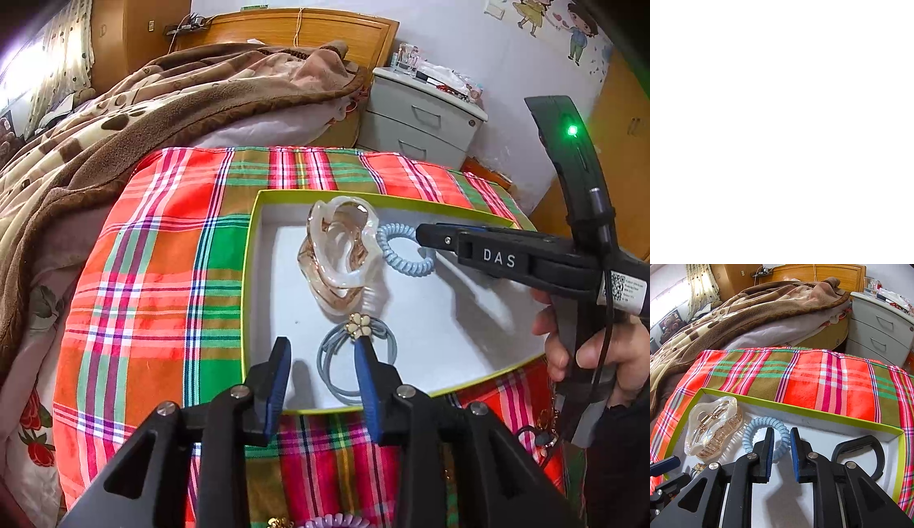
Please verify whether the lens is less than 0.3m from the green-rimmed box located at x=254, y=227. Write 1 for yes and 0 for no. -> 1
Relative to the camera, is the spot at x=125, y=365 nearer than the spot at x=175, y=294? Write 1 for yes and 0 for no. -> 1
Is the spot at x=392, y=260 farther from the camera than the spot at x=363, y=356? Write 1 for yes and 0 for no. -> 1
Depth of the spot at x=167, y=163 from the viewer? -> about 0.225m
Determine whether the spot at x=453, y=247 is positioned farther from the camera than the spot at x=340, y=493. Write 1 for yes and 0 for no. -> 1
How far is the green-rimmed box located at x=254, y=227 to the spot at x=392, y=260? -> about 0.107m
